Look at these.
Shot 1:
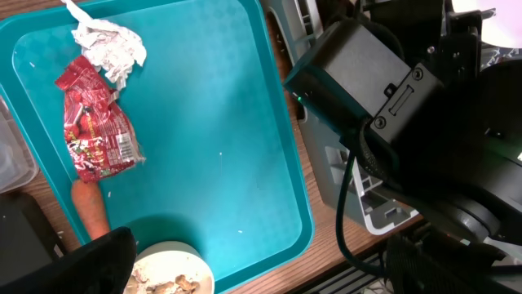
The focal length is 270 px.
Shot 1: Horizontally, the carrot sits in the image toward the left.
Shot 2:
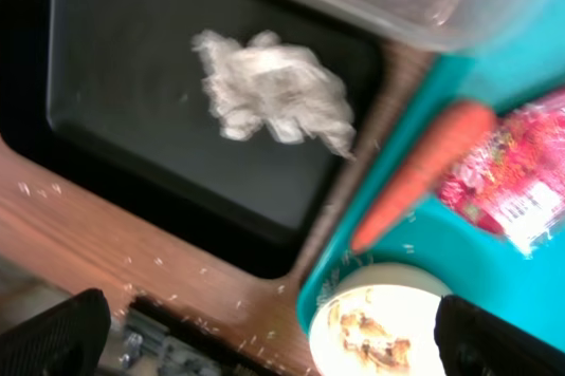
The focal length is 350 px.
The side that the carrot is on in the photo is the right.
